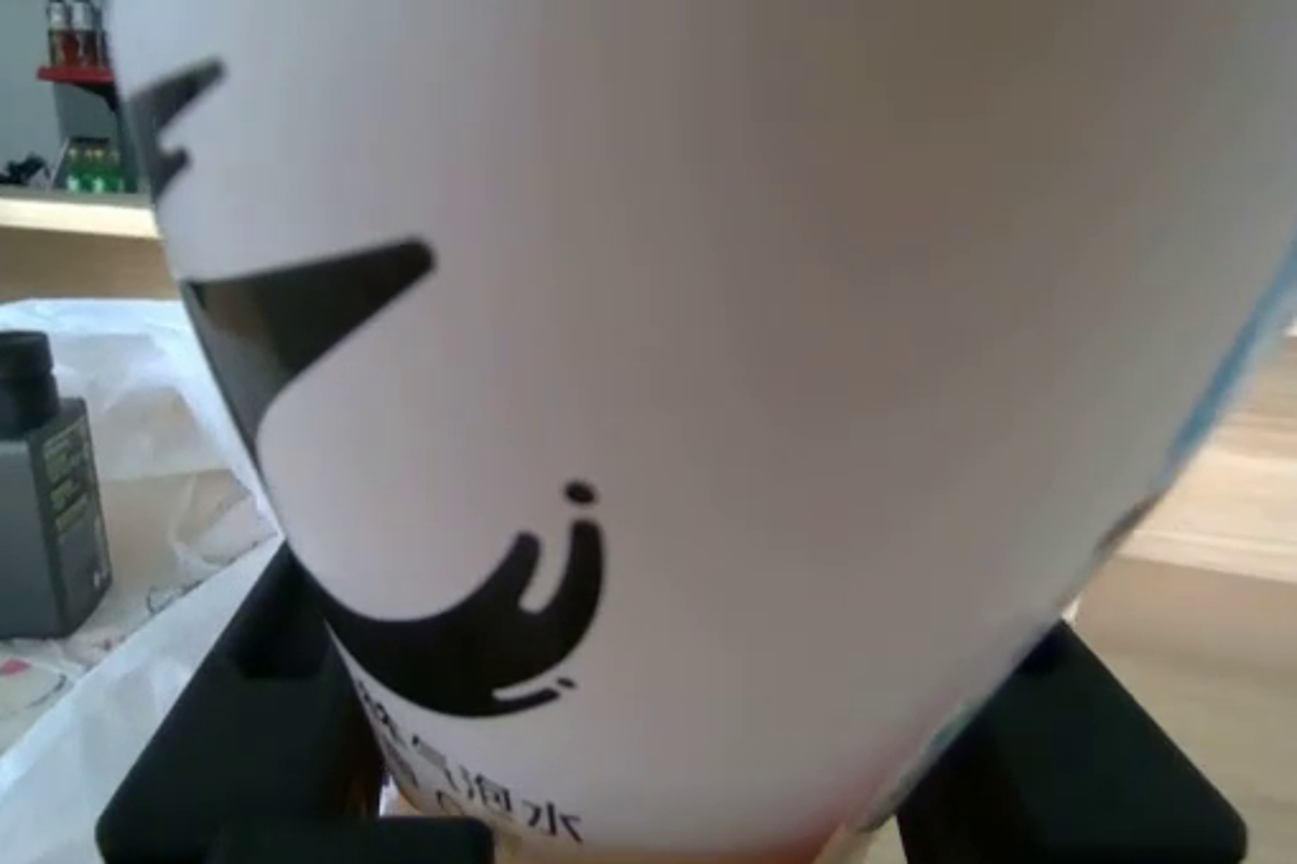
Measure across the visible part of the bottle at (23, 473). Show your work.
True size ≈ 13.9 cm
Edge pixels: (2, 331), (49, 636)
Apparent size = √((49 − 2)² + (636 − 331)²) = 309 px
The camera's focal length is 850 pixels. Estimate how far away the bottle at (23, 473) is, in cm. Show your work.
Depth = focal length × true size / apparent size = 850 × 13.9 / 309 = 38.2 cm
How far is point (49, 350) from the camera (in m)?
0.38
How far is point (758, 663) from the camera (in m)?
0.06
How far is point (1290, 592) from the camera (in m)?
0.49
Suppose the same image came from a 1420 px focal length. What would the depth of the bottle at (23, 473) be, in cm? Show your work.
Depth = focal length × true size / apparent size = 1420 × 13.9 / 309 = 63.9 cm
